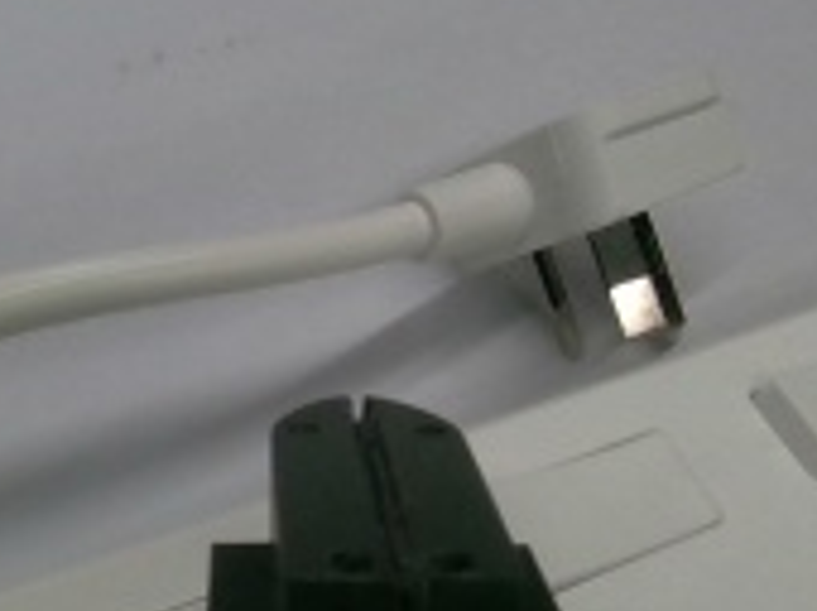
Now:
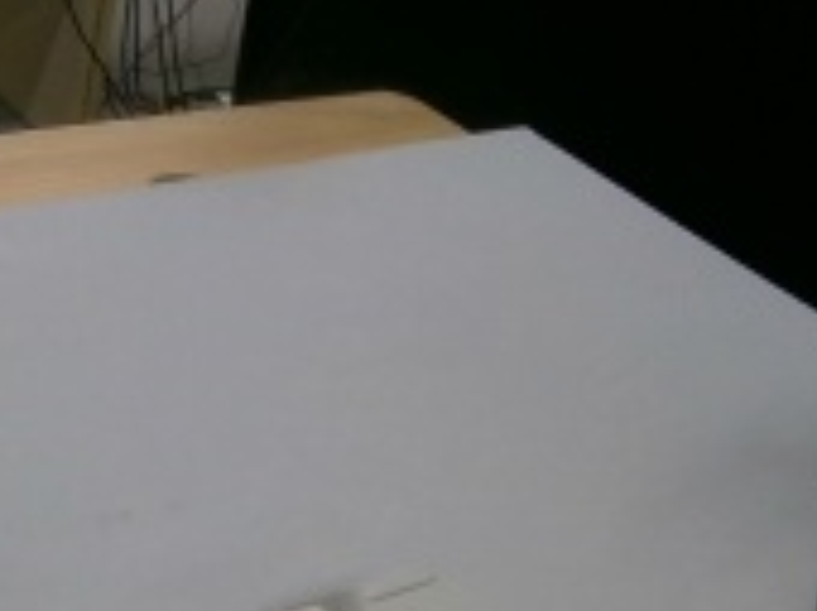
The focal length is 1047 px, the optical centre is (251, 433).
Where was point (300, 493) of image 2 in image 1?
[443, 5]
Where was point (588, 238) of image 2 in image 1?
out of view
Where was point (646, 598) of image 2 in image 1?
out of view
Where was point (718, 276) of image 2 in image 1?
out of view
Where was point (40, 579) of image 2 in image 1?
[15, 167]
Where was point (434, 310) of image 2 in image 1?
out of view
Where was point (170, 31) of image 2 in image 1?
out of view
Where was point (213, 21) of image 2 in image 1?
out of view
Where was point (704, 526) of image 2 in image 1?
out of view
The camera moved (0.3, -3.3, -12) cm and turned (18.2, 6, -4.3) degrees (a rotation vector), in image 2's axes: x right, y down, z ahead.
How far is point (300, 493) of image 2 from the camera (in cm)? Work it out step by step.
Same point in image 1: (443, 5)
Lens distortion: small
Without the rotation = (443, 5) rotated by (-18.2, -6, 4.3) degrees = (338, 372)
Parallax in y = 372 - 493 = -121 px
Pixels from centre = 372 - 433 = -61 px
Depth = (focal length * move down - pixels from centre * move ahead) / parallax = (1047 * (-3.3) - (-61) * (-12)) / (-121) = (-3455.1 - 732) / (-121) = -4187.1 / (-121) = 34.6 cm
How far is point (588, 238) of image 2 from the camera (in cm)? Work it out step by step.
Same point in image 1: out of view, so can't triangulate
Depth by eye: about 55.8 cm
